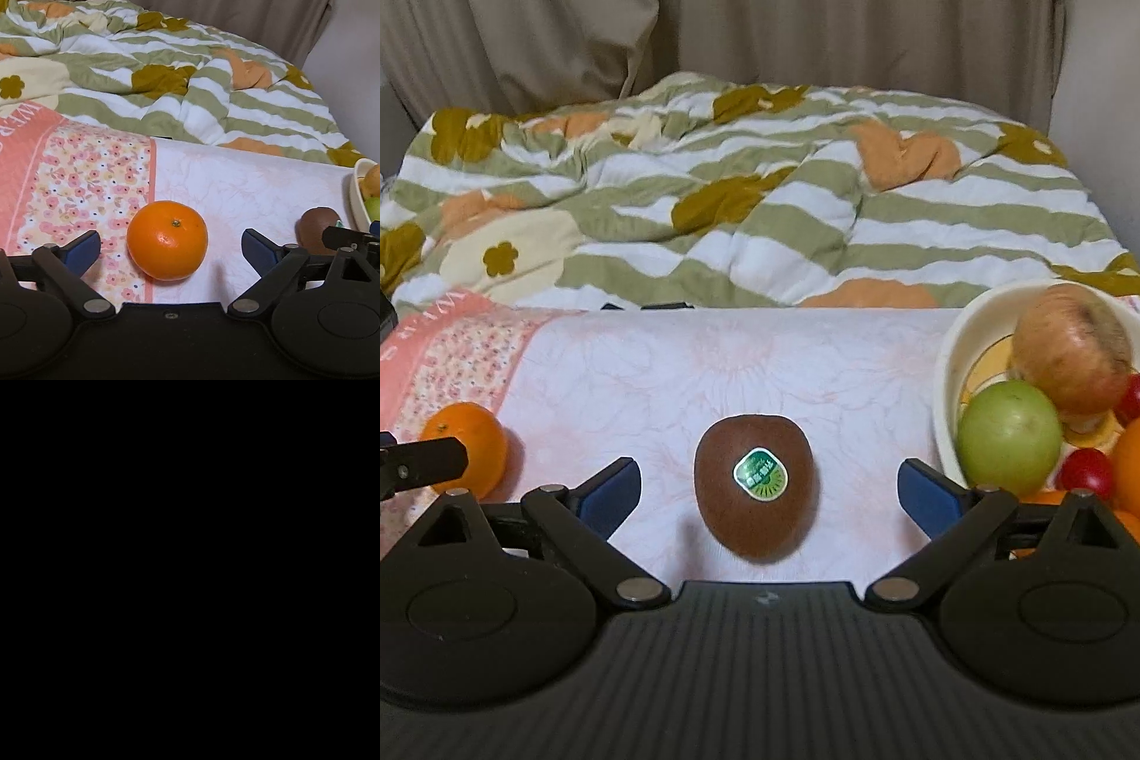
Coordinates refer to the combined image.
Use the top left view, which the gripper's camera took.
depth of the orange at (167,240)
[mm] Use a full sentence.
Seen from the camera, the orange at (167,240) lies at a depth of 157 mm.
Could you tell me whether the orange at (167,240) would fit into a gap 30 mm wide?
No
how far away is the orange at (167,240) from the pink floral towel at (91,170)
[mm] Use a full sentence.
In the real scene, the pink floral towel at (91,170) and the orange at (167,240) are separated by 104 mm, point to point.
